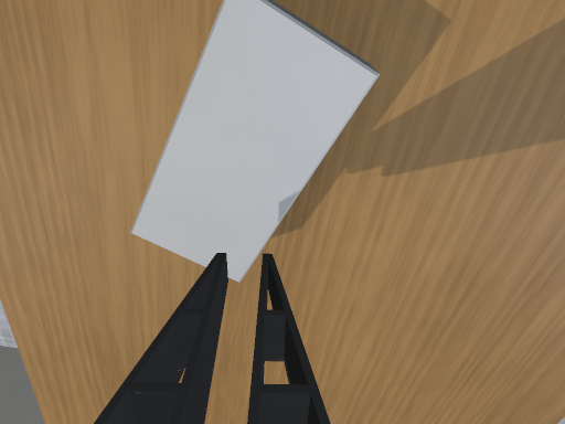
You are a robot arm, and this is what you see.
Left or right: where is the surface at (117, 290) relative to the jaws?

left

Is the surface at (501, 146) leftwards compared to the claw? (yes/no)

no

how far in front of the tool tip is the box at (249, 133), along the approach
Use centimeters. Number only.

1.7

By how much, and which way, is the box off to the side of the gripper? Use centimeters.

0.2 right

